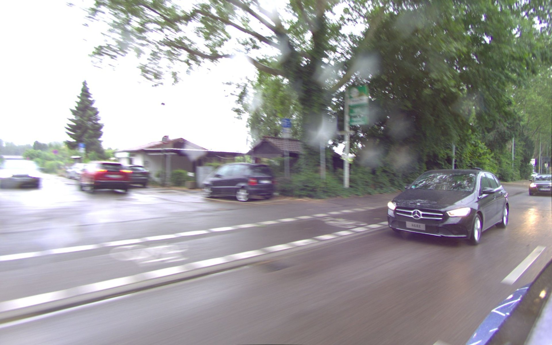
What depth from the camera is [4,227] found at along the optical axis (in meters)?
5.46

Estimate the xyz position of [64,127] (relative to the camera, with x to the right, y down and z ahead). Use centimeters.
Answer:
(-2346, -450, 3218)

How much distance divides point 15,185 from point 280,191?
48.0 ft

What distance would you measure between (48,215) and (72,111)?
30.4m

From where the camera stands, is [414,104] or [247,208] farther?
[414,104]

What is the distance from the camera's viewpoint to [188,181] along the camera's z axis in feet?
56.6

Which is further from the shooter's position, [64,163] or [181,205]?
[64,163]

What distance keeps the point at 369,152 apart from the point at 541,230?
10.9 m

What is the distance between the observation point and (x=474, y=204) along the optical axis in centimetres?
588

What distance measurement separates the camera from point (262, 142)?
18.2 meters

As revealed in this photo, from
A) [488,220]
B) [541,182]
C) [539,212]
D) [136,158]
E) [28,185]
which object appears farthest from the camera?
[136,158]

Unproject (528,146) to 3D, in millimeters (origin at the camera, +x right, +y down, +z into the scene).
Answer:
(41703, -3524, 46465)

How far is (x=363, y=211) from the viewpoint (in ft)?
30.2

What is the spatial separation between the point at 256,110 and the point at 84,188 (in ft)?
62.6

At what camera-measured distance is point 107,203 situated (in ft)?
30.0

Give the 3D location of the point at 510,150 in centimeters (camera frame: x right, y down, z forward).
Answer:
(3438, -261, 4116)

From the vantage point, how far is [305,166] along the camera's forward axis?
13.5 m

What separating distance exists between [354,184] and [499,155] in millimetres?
32446

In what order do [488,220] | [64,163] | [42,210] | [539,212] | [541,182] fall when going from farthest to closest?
[64,163] → [541,182] → [539,212] → [42,210] → [488,220]

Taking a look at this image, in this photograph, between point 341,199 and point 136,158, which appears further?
point 136,158

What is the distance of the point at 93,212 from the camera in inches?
290

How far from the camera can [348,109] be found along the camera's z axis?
537 inches

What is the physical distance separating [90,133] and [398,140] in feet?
101
